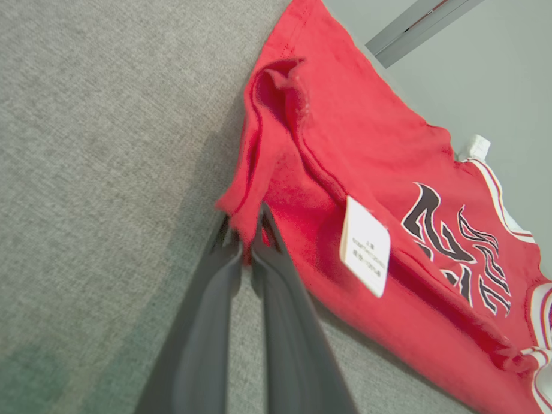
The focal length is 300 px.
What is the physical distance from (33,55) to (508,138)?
874mm

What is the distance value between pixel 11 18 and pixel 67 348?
0.394ft

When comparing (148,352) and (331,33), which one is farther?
(331,33)

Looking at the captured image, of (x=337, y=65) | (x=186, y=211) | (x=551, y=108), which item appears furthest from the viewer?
(x=551, y=108)

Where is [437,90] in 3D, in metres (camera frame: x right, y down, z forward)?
(0.350, -0.255, 0.662)

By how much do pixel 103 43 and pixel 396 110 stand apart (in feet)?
0.746

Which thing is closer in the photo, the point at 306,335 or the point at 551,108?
the point at 306,335

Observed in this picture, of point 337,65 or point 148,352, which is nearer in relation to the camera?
point 148,352

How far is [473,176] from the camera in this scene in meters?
0.339

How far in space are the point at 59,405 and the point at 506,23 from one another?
77.4 cm

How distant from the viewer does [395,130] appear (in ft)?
0.791

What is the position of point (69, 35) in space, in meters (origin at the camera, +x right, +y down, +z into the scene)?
(-0.083, -0.070, 0.104)

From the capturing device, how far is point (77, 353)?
80 mm

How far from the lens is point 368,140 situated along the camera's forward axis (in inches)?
8.30

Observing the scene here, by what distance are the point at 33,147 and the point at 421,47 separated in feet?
2.326

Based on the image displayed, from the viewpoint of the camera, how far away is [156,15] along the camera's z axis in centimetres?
13.5

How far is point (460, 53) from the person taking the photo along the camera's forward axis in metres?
0.599

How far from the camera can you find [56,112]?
0.092m

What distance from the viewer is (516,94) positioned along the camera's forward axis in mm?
633

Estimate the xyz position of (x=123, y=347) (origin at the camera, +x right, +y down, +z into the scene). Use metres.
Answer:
(-0.048, 0.045, 0.089)

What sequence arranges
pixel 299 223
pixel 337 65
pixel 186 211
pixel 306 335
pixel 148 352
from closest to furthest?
pixel 306 335 → pixel 148 352 → pixel 186 211 → pixel 299 223 → pixel 337 65

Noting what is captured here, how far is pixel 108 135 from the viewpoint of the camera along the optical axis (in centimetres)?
10.2
